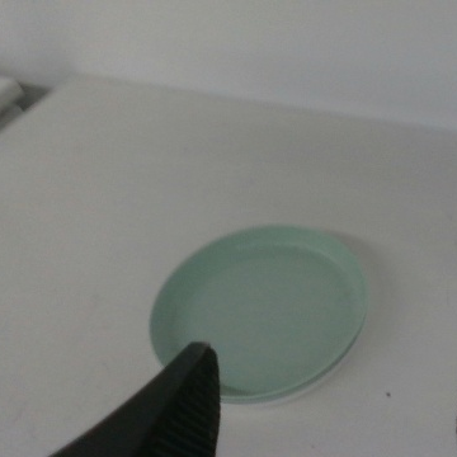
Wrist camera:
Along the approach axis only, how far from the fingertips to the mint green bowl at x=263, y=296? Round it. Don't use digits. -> thirty-six centimetres
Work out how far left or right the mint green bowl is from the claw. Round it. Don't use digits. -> left: five centimetres
